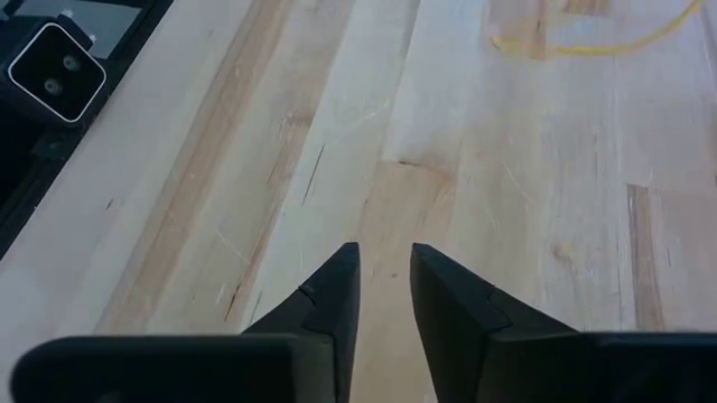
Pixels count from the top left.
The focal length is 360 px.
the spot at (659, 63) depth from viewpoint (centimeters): 22.5
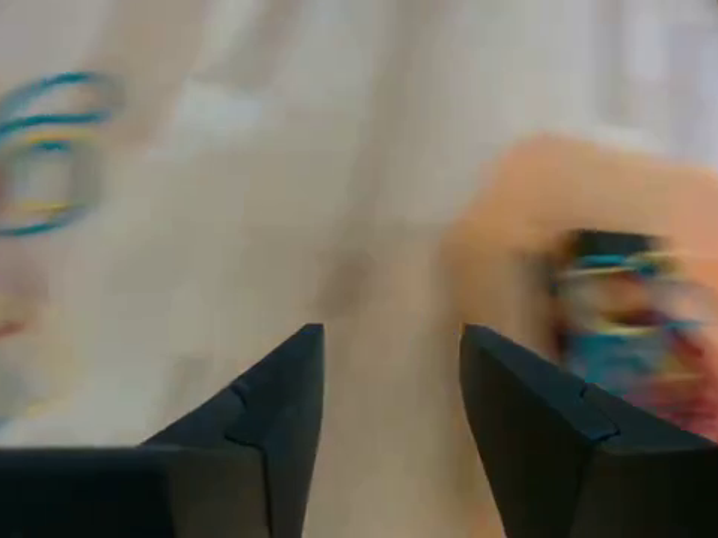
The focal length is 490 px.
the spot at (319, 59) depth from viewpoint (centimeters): 26.2
